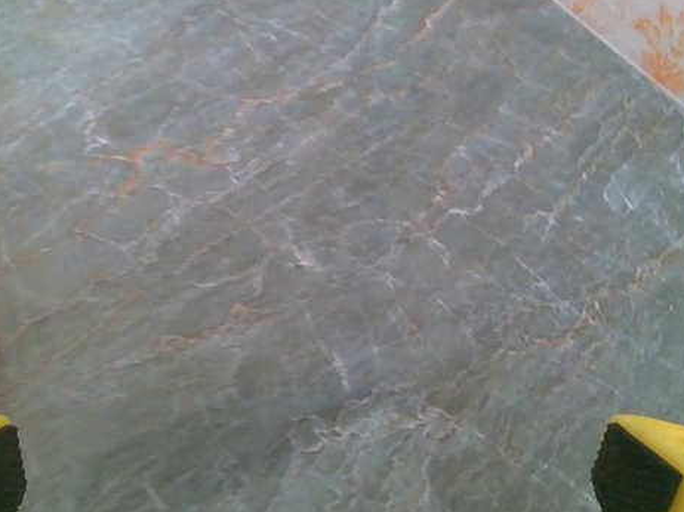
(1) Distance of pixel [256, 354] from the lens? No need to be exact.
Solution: 178 mm.
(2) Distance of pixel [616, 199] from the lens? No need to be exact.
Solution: 212 mm.
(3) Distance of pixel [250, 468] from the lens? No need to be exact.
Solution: 160 mm.
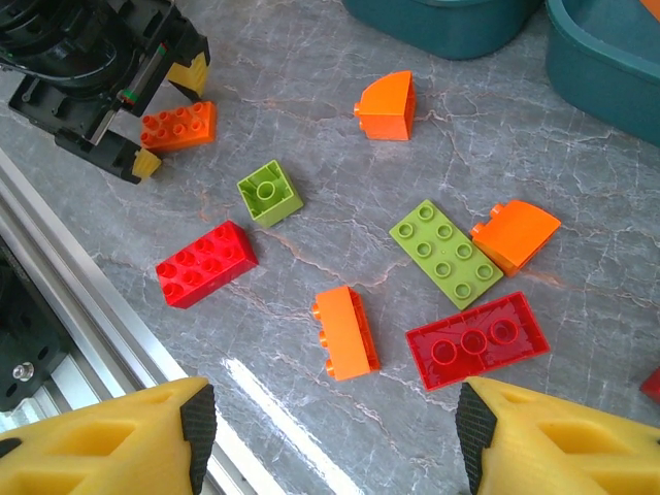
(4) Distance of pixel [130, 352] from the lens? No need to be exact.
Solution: 287 mm.
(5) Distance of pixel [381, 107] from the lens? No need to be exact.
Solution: 247 mm.
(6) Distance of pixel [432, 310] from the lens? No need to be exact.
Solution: 236 mm.
